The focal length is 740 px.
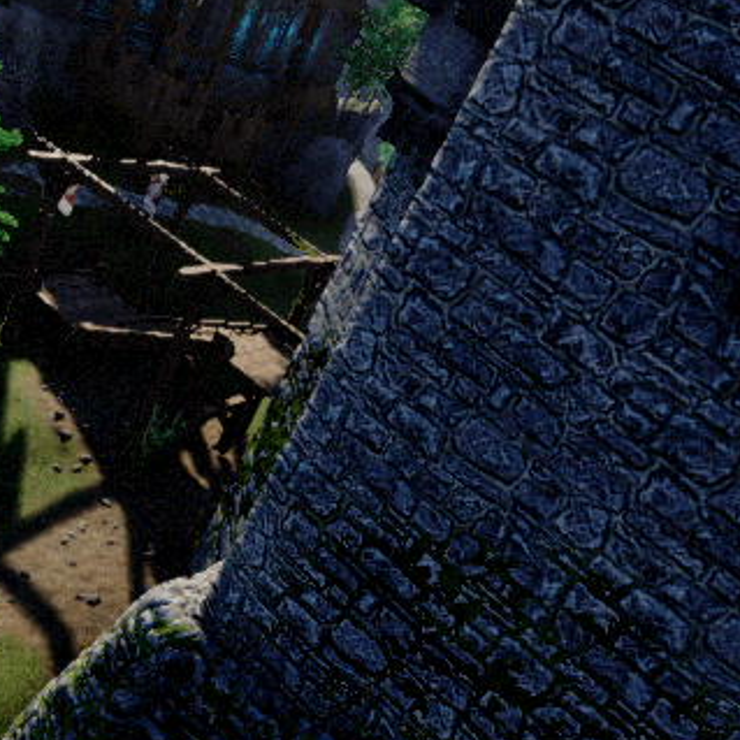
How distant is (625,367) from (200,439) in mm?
20388

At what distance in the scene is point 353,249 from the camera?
16.0 meters

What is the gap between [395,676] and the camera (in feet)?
33.8

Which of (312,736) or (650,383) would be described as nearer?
(650,383)

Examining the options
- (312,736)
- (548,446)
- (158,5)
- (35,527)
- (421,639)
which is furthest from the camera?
(158,5)

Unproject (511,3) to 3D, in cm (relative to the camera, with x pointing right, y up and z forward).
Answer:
(217, 562, 1114)

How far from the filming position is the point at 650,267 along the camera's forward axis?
7.80 meters

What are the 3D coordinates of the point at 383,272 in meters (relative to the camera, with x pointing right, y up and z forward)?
(0.18, 1.26, 9.44)

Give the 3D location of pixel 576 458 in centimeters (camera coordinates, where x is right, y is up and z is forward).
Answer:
(238, -100, 855)

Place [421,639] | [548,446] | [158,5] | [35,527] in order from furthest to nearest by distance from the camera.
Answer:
1. [158,5]
2. [35,527]
3. [421,639]
4. [548,446]

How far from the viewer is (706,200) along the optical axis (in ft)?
24.4

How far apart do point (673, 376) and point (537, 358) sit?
148 cm

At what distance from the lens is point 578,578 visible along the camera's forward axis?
8.80 m

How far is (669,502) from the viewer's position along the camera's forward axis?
26.7 ft

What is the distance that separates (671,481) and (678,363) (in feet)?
4.29

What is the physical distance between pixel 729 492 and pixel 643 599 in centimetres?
161

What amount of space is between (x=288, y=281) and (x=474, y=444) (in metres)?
33.1

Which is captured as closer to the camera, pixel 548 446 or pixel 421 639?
pixel 548 446

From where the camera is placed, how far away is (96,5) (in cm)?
3675

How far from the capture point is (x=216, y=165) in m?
42.5

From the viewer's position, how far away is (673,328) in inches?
307

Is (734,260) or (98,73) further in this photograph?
(98,73)

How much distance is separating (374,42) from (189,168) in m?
31.2
